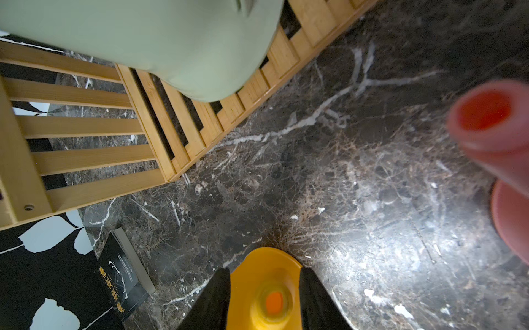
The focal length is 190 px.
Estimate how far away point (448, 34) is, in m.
0.12
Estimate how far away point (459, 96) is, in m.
0.12
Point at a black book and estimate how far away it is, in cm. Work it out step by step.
Position in the image: (129, 285)
Opposite edges: (104, 245), (138, 306)
Span in pixels = sqrt((138 - 104)^2 + (306 - 245)^2) = 70 px
True span: about 14.4 cm
Depth = focal length * true span / span in pixels = 190 * 14.4 / 70 = 39.1 cm
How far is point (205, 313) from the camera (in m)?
0.06
